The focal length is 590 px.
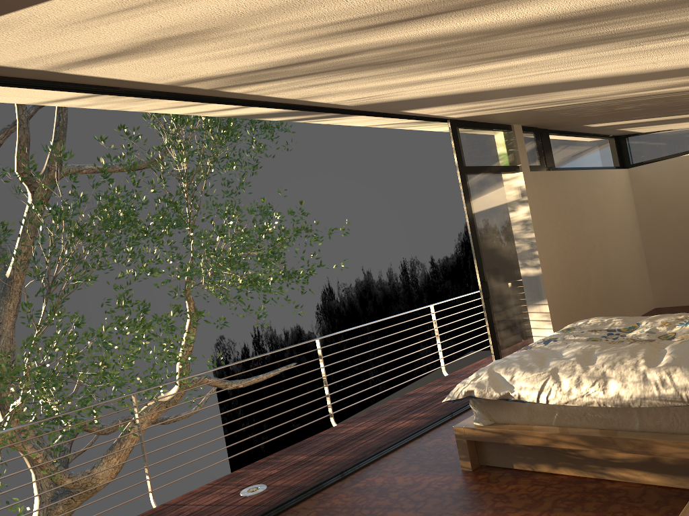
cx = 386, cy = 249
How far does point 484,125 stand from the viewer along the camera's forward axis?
18.9 feet

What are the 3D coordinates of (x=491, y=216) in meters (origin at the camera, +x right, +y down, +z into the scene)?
(0.99, -0.31, 5.61)

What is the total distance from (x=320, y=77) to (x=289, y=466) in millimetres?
2721

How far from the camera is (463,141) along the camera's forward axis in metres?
5.45

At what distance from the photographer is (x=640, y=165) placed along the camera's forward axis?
826 centimetres

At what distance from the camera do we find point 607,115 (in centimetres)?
590

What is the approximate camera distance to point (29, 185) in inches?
408

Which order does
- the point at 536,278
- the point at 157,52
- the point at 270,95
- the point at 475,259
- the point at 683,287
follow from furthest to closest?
the point at 683,287 > the point at 536,278 > the point at 475,259 > the point at 270,95 > the point at 157,52

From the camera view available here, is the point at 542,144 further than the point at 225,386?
No

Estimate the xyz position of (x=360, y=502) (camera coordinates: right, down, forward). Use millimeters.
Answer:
(-145, 1452, 3406)

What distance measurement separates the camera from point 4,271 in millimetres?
10876

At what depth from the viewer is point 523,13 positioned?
7.50 feet

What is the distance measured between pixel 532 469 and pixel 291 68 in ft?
8.35

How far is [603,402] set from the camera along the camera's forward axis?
302cm

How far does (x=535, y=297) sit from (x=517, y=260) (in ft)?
1.50

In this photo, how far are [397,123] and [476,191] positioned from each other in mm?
958

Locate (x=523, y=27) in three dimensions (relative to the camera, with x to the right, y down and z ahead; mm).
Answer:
(578, -929, 2493)

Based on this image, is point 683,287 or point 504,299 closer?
point 504,299

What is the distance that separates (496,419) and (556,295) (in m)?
3.01

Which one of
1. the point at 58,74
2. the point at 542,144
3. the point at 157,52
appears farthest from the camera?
the point at 542,144

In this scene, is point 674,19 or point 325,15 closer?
point 325,15

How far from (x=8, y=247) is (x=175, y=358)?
6001mm

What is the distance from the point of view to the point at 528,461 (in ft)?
11.1
